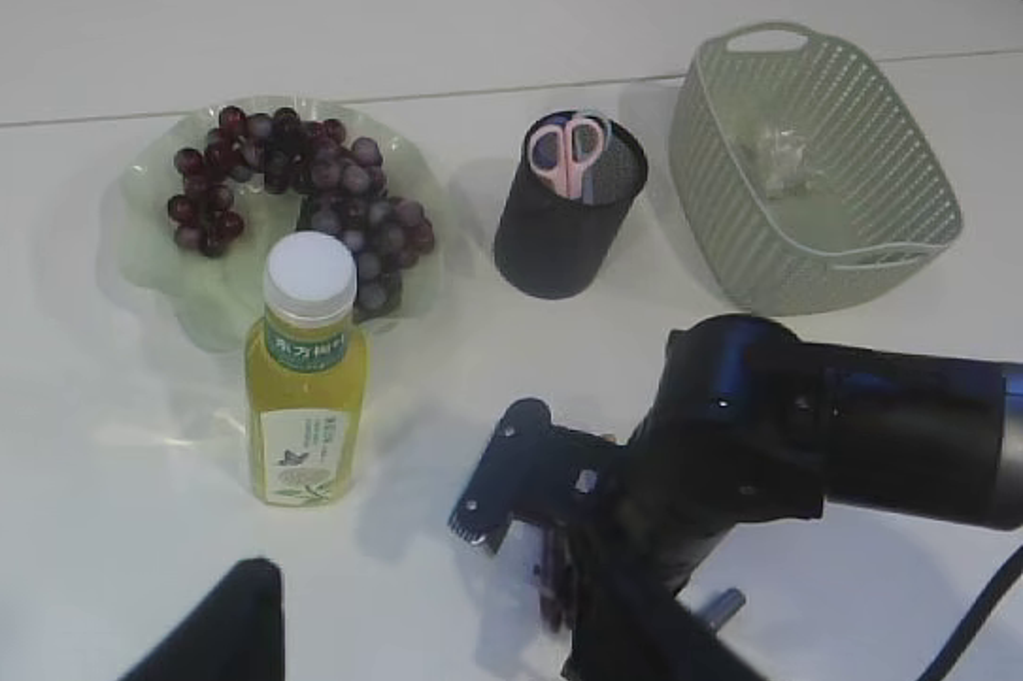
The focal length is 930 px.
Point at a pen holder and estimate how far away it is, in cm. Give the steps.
Pixel: (561, 238)
Endpoints: (510, 190), (620, 223)
Apparent size = √((620 - 510)² + (223 - 190)²) = 115 px
Real size ≈ 7.5 cm
Distance = focal length · real size / apparent size = 930 · 7.5 / 115 = 60.7 cm
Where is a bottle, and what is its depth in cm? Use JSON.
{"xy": [308, 380], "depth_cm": 43.8}
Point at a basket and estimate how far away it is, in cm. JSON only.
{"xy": [872, 219], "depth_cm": 70.4}
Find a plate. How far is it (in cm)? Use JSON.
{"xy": [146, 266], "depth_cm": 58.3}
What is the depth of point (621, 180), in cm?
61.3
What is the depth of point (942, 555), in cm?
59.8
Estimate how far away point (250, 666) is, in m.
0.099
